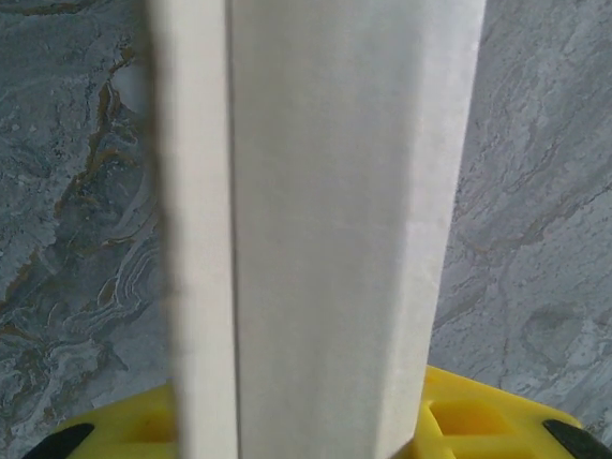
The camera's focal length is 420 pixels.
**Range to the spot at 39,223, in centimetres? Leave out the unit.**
18.5

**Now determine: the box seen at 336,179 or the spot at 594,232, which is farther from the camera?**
spot at 594,232

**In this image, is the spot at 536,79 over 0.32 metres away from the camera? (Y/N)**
N

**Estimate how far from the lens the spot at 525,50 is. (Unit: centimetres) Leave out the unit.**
16.2

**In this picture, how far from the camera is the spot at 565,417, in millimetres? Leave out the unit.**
64

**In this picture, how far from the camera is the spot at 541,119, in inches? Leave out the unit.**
6.7

